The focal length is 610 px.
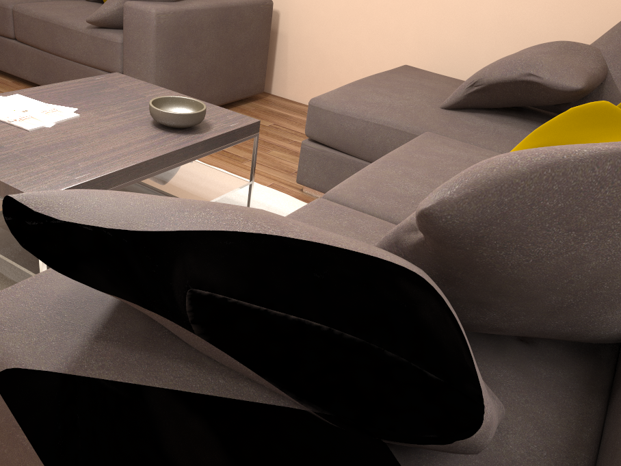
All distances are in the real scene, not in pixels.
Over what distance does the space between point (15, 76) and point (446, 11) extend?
10.2 ft

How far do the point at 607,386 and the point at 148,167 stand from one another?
4.98ft

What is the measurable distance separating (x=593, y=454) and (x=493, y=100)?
2.14 meters

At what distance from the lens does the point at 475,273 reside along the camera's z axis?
105 centimetres

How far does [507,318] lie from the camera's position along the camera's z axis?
1.16 meters

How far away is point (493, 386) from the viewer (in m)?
1.26

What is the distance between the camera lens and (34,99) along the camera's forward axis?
7.94 ft

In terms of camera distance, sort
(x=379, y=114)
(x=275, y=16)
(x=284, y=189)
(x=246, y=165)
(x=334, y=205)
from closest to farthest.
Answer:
(x=334, y=205) → (x=379, y=114) → (x=284, y=189) → (x=246, y=165) → (x=275, y=16)

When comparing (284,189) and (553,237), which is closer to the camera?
(553,237)

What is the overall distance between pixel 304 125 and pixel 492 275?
3452 mm

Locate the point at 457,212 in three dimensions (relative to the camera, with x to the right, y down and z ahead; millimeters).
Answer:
(213, -30, 884)

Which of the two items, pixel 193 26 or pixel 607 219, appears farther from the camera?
pixel 193 26

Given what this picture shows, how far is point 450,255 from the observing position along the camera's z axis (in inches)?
40.3

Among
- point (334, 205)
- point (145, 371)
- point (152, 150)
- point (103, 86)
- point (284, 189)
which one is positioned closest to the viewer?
point (145, 371)

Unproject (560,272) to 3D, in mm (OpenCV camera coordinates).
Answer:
(417, 65, 1020)

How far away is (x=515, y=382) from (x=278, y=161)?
8.51 feet

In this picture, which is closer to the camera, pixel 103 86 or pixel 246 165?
pixel 103 86

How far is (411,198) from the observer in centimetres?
206

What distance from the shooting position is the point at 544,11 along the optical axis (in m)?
3.73

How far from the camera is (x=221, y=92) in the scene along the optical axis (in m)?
4.25

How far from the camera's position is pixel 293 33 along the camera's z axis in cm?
466

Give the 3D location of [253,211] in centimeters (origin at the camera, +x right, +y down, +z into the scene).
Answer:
(-9, -4, 100)

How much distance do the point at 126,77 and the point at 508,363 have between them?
225 centimetres
